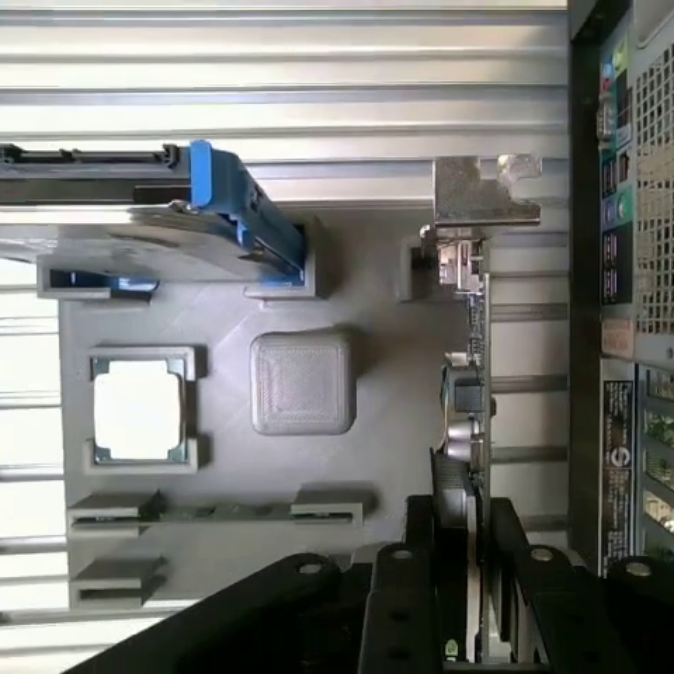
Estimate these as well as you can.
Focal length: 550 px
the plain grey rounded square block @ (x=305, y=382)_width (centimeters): 2.9
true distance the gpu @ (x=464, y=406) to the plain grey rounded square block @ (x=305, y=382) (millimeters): 45
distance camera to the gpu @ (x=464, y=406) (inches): 5.7
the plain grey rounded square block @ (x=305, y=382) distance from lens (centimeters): 15.4
